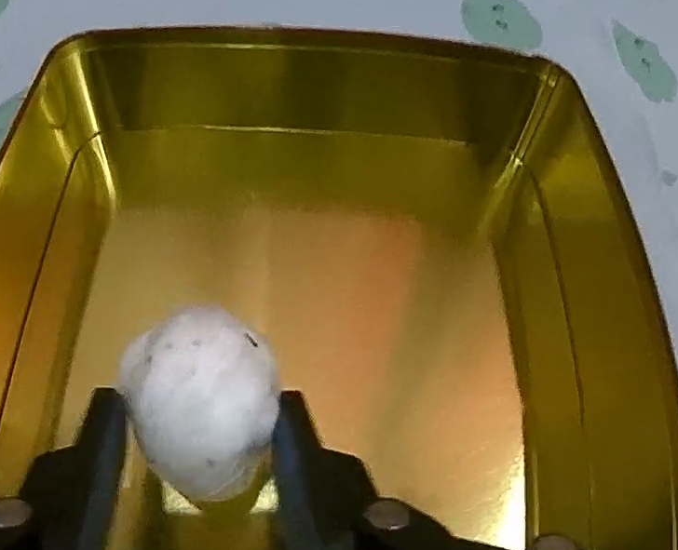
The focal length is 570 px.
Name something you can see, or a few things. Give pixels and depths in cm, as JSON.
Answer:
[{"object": "white ball", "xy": [202, 410], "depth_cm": 10.3}]

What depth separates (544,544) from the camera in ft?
0.248

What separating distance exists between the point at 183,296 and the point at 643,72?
268 millimetres

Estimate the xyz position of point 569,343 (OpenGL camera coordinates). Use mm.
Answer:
(77, -22, -176)

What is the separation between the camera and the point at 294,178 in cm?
19.7

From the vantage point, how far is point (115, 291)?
167 millimetres

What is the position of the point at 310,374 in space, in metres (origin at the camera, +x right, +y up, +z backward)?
(-0.008, -0.029, -0.164)

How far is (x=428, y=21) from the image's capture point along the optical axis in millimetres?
265

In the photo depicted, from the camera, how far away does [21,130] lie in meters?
0.141

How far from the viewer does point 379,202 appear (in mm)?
197

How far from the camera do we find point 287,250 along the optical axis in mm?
183

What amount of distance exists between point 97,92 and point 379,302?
11.9cm

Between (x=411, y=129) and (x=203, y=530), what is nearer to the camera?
(x=203, y=530)

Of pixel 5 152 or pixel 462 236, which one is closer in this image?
pixel 5 152

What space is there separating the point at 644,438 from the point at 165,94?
0.184 m

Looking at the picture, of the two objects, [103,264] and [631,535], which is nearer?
[631,535]

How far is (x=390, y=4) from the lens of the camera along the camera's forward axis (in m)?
0.269

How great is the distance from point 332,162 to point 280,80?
35 mm
